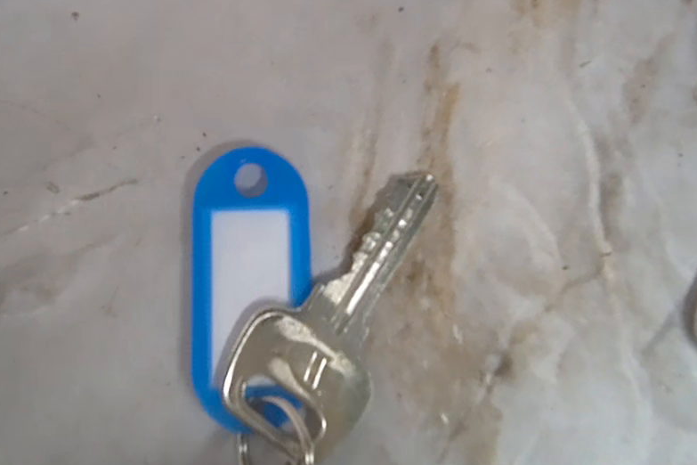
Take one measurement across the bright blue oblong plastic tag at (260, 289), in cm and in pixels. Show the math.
Real span ≈ 2.2 cm
Edge pixels: (192, 289), (309, 290)
Apparent span = √((309 − 192)² + (290 − 289)²) = 117 px
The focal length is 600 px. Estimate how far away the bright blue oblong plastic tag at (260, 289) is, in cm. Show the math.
Distance from the camera = focal length × real span ÷ apparent span = 600 × 2.2 ÷ 117 = 11.3 cm
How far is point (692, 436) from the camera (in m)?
0.099
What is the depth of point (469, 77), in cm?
11.5
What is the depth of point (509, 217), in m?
0.109
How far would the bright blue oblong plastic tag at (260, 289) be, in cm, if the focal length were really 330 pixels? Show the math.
Distance from the camera = focal length × real span ÷ apparent span = 330 × 2.2 ÷ 117 = 6.2 cm
